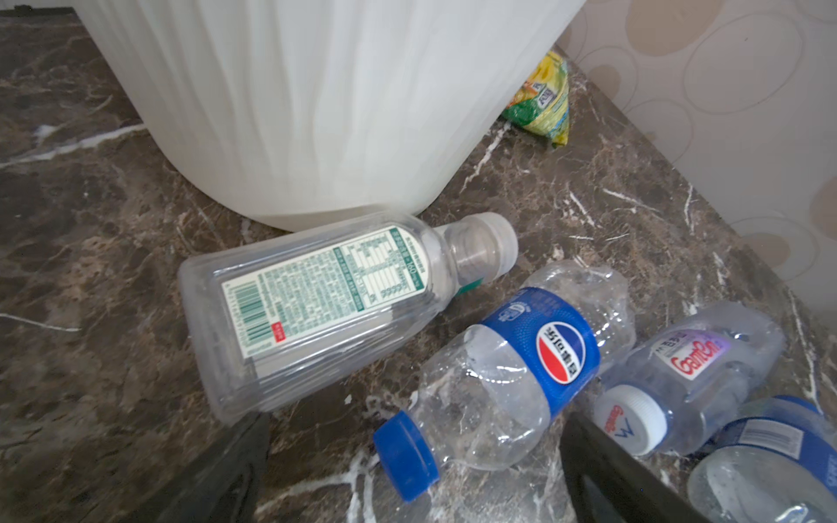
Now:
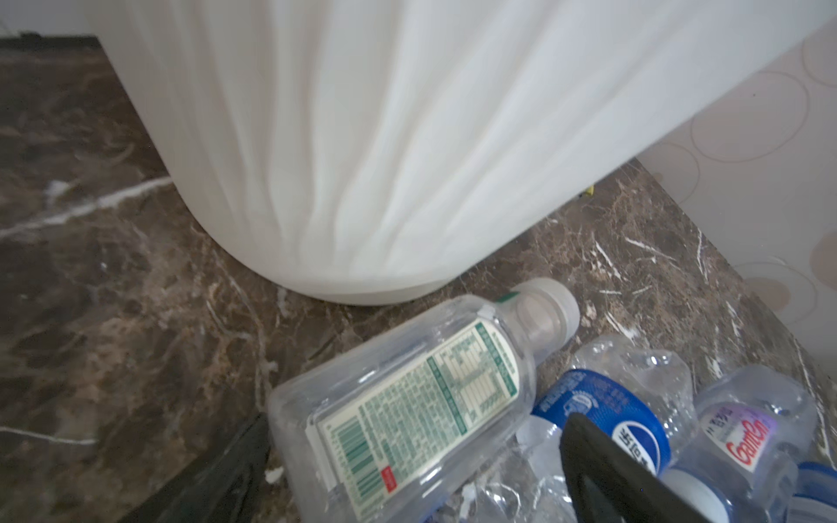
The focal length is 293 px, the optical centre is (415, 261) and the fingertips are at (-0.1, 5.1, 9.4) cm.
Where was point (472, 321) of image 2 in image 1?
[387, 226]
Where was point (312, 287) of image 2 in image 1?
[265, 210]
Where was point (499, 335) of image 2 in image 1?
[413, 240]
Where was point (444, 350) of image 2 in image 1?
[352, 244]
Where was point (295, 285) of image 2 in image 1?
[254, 212]
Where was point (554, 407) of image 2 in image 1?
[492, 316]
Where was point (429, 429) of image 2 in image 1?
[325, 301]
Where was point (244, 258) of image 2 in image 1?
[207, 188]
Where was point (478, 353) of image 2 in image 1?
[387, 251]
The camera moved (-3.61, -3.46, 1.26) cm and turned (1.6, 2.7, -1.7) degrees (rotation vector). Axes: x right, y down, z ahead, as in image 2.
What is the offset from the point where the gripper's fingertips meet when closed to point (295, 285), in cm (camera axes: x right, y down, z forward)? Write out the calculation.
Match in image 1: (254, 212)
Lens distortion: small, but non-square pixels can throw off triangulation
Depth ≈ 14.7 cm
Right of the camera = (x − centre x) × depth ÷ focal length = (295 − 415) × 14.7 ÷ 293 = -6.0 cm
Down from the camera = (y − centre y) × depth ÷ focal length = (285 − 261) × 14.7 ÷ 293 = 1.2 cm
Offset = (right, down, depth) − fingertips = (-6.0, 1.2, 14.7) − (-0.1, 5.1, 9.4) = (-5.9, -3.9, 5.3) cm
Would closing now pinch that exact spot? no
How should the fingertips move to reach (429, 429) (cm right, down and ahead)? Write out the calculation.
Match in image 1: (325, 301)
Lens distortion: small
Without the rotation = (325, 301) rotated by (-1.6, -2.7, 1.7) degrees = (308, 307)
Parallax in y = 307 − 429 = -122 px
Pixels from centre = 307 − 261 = 46 px
Depth = (focal length × move down − pixels from centre × move ahead) ÷ parallax = (293 × (-3.46) − 46 × 1.26) ÷ (-122) = (-1013.78 − 57.96) ÷ (-122) = -1071.74 ÷ (-122) = 8.8 cm
Right of the camera ≈ 0.4 cm
Down from the camera ≈ 4.7 cm
Offset = (right, down, depth) − fingertips = (0.4, 4.7, 8.8) − (-0.1, 5.1, 9.4) = (0.5, -0.4, -0.6) cm
Would closing now pinch that exact spot? yes
